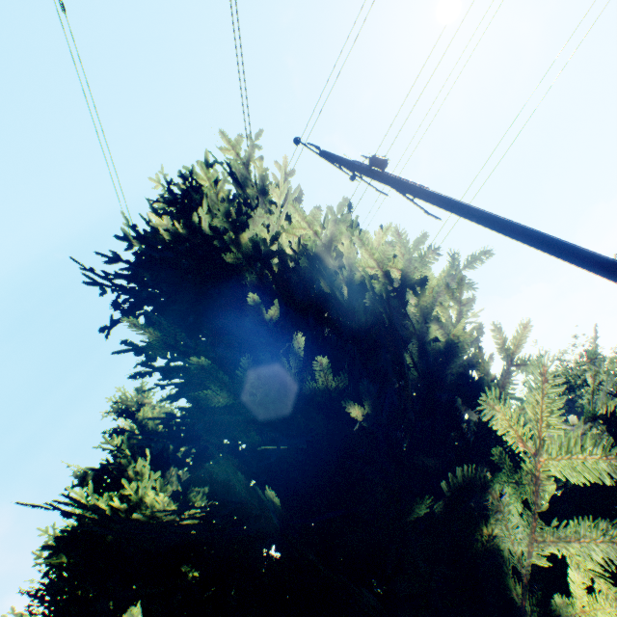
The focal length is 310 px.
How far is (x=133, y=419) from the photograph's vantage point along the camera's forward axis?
8445mm

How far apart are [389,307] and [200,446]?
281cm

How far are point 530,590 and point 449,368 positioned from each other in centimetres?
129

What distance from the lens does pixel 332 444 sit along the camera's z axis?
194cm

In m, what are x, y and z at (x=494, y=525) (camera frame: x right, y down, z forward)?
(0.80, 0.94, 1.34)

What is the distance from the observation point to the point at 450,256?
7.89 ft

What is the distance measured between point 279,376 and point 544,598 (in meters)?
2.41

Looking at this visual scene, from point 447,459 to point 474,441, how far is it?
0.25 m

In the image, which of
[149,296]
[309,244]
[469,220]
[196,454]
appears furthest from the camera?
[469,220]

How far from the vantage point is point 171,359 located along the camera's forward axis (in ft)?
10.9

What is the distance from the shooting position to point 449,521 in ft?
4.24

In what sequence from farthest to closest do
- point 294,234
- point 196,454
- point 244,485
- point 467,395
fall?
point 196,454
point 294,234
point 467,395
point 244,485

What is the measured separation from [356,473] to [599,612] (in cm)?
113

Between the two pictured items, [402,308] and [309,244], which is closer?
[402,308]

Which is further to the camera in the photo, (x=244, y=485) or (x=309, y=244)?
(x=309, y=244)

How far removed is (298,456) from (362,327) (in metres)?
1.21

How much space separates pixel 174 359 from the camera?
331 centimetres

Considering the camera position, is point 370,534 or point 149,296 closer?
point 370,534

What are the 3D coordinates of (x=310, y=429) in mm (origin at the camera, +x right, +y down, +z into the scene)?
(15, 767, 1955)

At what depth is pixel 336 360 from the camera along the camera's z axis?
2717 mm

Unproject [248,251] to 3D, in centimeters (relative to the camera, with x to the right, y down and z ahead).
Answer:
(-57, -54, 291)

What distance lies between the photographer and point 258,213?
362cm

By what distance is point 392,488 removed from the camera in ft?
6.08
